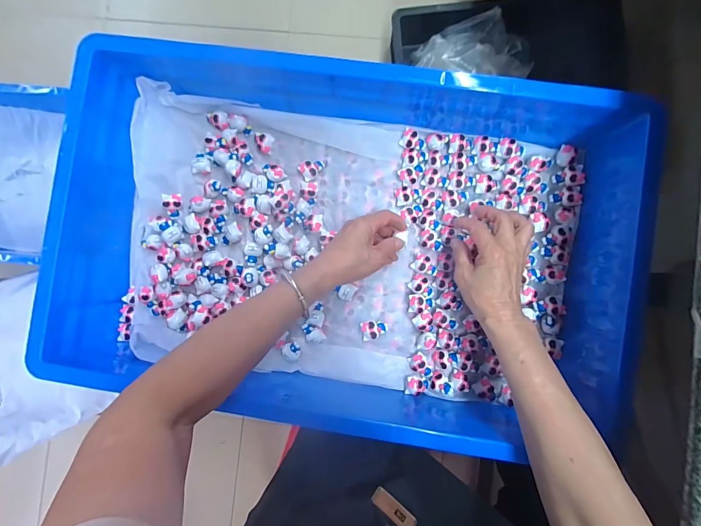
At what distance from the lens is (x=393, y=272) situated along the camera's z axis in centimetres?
44.8

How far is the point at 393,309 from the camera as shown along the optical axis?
1.458 feet

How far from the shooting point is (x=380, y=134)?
1.471 ft

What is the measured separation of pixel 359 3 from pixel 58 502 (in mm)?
1261

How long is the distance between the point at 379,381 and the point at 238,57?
1.556 feet

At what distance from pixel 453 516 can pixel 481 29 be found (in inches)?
43.45

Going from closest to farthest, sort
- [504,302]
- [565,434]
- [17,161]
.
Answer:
1. [565,434]
2. [504,302]
3. [17,161]

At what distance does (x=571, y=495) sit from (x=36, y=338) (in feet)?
1.83

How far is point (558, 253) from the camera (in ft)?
1.37

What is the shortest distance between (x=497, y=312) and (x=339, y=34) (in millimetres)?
1040

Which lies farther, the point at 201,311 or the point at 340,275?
the point at 201,311

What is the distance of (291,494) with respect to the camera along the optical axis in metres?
0.41

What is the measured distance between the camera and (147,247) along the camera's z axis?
45.0cm

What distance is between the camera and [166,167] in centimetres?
44.5

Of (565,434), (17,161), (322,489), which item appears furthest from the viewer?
(17,161)

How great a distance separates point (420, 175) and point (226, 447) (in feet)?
3.25

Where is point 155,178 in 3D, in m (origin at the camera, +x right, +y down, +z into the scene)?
(-0.267, -0.116, 0.438)

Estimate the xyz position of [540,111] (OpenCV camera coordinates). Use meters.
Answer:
(0.252, -0.201, 0.423)

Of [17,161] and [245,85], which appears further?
[17,161]

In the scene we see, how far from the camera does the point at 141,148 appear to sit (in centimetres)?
42.7

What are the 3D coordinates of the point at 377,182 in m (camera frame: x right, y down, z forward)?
(0.039, -0.114, 0.452)

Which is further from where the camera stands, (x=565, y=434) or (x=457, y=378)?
(x=457, y=378)

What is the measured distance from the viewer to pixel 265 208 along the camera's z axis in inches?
17.59
